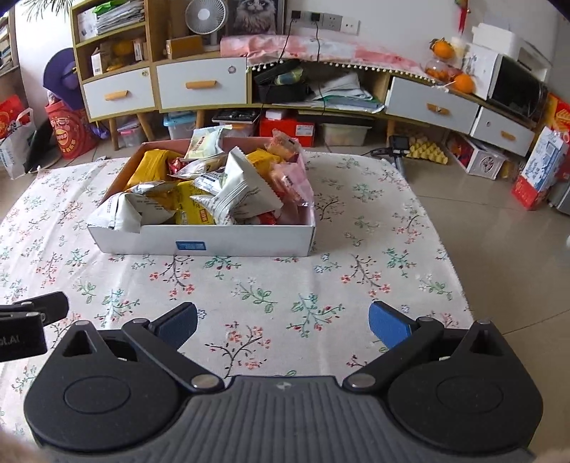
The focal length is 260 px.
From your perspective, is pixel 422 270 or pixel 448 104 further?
pixel 448 104

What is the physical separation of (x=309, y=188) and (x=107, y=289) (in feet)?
0.823

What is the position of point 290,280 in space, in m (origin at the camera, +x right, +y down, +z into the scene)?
(0.008, 0.039, 0.269)

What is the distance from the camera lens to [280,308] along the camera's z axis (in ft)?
0.812

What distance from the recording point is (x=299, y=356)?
215mm

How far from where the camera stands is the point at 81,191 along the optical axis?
14.34 inches

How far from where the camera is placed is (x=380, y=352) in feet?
0.717

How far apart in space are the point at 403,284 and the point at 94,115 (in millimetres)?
1360

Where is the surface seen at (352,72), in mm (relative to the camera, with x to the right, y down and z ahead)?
(292, -708, 915)

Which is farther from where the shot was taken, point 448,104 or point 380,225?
point 448,104

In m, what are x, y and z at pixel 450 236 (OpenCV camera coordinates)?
(0.589, -0.020, 0.800)

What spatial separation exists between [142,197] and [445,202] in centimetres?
106.8

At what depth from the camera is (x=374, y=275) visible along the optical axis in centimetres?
27.9

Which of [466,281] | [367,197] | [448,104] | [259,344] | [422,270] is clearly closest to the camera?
[259,344]

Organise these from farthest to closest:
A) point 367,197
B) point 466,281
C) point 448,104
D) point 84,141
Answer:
point 84,141 > point 448,104 > point 466,281 > point 367,197

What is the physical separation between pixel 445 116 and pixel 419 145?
25.4cm

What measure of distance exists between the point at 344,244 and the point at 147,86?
41.60 inches

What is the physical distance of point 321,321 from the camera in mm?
239

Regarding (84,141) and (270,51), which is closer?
(270,51)

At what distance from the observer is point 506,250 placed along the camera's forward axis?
78.2 centimetres

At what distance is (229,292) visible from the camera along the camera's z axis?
25.5 cm

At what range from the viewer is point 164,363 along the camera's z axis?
6.1 cm

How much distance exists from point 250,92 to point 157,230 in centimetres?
88.8
